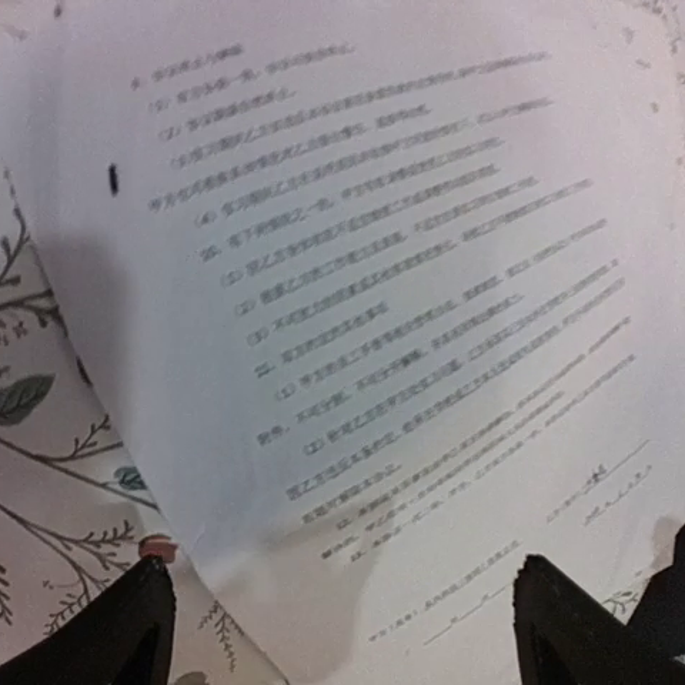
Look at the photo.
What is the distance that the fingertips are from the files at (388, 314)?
Distance is 75 mm.
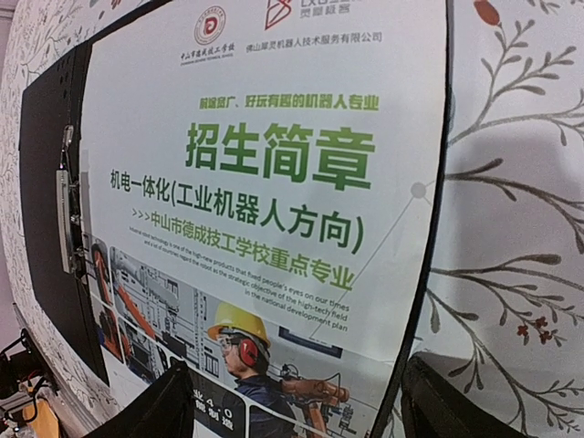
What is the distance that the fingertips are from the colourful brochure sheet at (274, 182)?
Distance is 66 mm.
